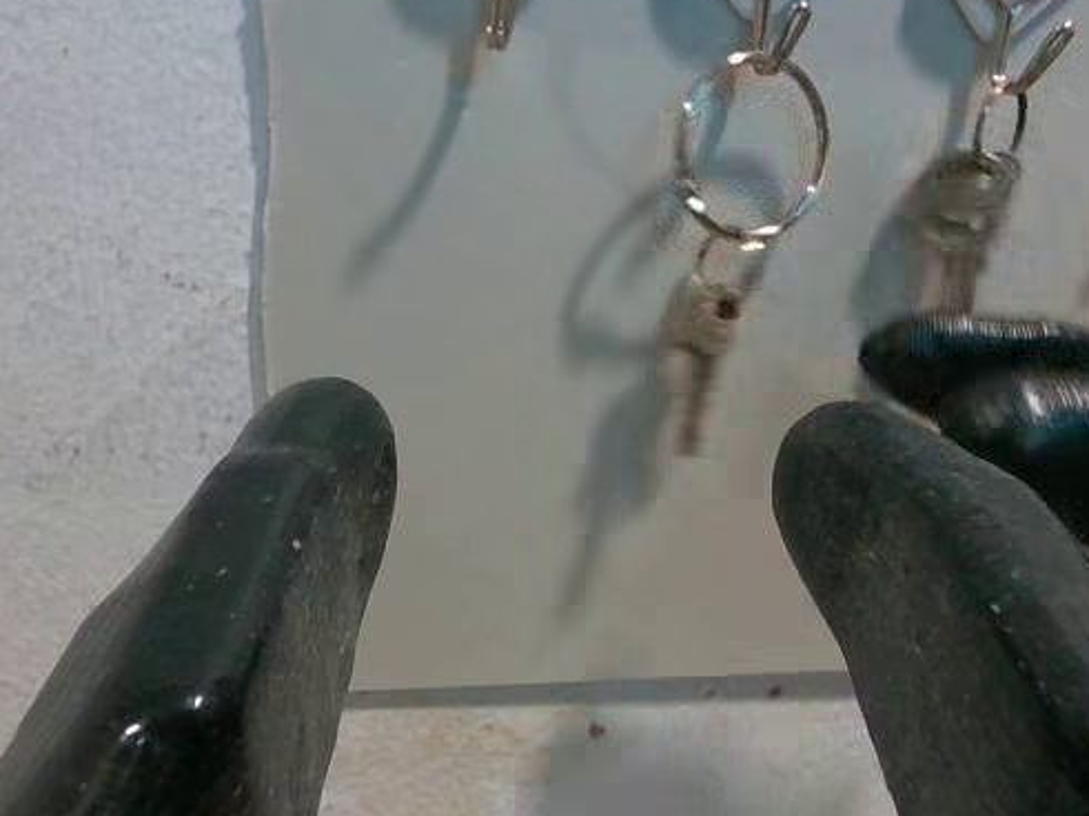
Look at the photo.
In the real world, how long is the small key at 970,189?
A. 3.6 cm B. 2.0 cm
A
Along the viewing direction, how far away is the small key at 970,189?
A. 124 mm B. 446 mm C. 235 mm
C
